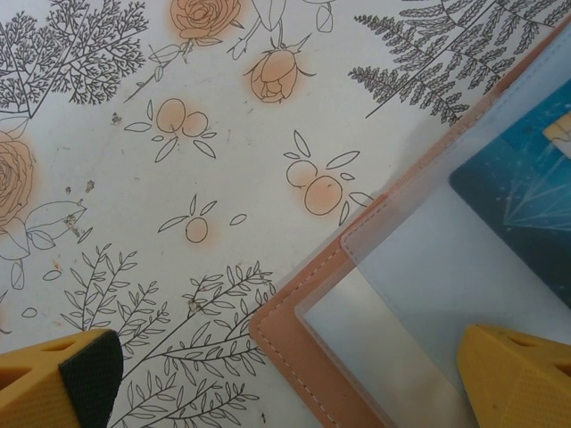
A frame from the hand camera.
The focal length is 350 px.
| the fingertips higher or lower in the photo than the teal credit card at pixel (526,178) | lower |
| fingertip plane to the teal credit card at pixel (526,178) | 2.2 centimetres |
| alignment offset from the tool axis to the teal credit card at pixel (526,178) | right by 6.5 centimetres; up by 3.9 centimetres |
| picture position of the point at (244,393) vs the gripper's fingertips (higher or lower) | lower |
